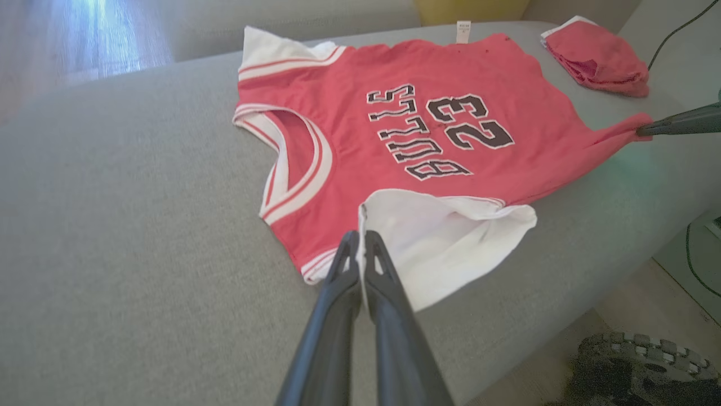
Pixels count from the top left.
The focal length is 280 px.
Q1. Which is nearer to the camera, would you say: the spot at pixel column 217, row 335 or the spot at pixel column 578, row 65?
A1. spot at pixel column 217, row 335

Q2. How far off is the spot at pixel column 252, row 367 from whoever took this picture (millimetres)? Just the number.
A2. 189

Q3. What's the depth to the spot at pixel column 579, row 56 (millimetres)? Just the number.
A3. 451

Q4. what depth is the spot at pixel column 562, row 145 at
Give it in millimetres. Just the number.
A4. 328

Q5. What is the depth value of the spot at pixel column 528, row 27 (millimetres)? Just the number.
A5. 575

